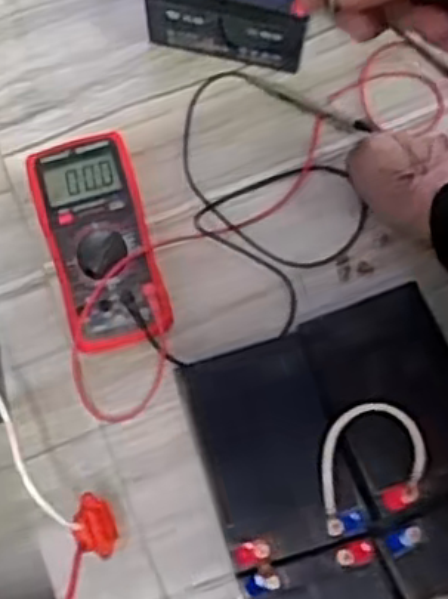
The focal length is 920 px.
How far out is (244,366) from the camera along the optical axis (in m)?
0.698

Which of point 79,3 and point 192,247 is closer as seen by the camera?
point 192,247

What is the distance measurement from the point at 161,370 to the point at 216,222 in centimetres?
13.9

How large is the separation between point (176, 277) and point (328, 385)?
174 millimetres

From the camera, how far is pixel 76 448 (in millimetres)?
776

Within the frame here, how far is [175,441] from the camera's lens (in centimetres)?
78.3

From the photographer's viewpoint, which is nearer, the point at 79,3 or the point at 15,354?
the point at 15,354

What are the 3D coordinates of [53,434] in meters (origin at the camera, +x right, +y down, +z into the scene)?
(-0.142, 0.111, 0.778)

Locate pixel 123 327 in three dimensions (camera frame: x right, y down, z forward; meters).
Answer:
(-0.083, 0.022, 0.765)

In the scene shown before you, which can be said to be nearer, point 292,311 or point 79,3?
point 292,311

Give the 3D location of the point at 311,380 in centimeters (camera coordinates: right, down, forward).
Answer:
(6.3, 5.8, 69.4)

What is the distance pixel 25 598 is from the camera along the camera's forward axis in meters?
0.747

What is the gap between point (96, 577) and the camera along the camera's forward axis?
746 millimetres

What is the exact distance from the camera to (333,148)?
839mm

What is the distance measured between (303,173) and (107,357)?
0.790 ft

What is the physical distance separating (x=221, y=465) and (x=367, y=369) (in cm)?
12.8

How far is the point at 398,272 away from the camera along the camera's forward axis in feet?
2.664

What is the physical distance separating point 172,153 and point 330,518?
1.154 feet

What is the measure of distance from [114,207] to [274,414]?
8.82 inches

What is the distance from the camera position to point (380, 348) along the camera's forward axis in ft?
2.301

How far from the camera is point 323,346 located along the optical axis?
27.64 inches
